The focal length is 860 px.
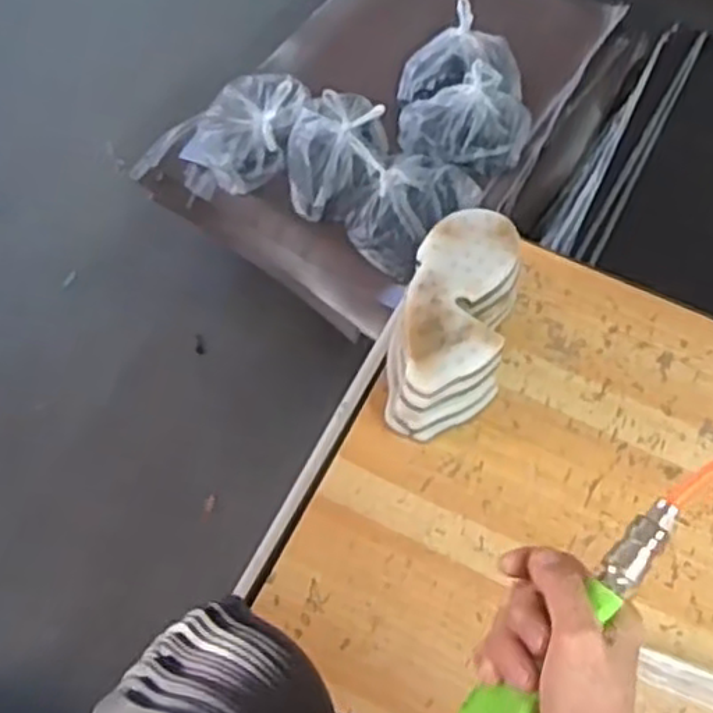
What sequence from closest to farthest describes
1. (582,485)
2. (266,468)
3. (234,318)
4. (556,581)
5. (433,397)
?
(556,581)
(433,397)
(582,485)
(266,468)
(234,318)

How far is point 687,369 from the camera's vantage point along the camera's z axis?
0.98 meters

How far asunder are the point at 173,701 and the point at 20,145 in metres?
1.69

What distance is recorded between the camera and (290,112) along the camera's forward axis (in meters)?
1.67

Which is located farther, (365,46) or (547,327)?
(365,46)

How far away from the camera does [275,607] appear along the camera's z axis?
2.770 feet

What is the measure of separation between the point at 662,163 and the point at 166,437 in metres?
1.13

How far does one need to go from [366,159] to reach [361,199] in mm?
76

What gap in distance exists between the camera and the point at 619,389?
97.2 centimetres

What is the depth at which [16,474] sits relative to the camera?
1709 millimetres

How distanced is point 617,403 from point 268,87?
1.03m

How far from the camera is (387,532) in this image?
88.6cm

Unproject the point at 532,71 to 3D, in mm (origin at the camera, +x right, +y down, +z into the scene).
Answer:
(380, -612, 1851)

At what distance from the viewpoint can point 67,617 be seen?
61.09 inches

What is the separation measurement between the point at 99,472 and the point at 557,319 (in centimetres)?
105.0

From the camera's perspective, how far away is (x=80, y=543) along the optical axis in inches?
64.93

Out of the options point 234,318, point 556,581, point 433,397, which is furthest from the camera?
point 234,318

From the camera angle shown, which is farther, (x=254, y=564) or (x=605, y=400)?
(x=605, y=400)

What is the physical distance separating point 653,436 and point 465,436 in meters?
0.21

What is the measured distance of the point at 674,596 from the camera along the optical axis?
866 mm

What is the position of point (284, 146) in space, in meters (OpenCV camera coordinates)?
(-0.133, -0.392, 1.637)

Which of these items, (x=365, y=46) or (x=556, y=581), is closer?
(x=556, y=581)

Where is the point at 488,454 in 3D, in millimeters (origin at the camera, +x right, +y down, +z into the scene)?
(143, 107, 927)
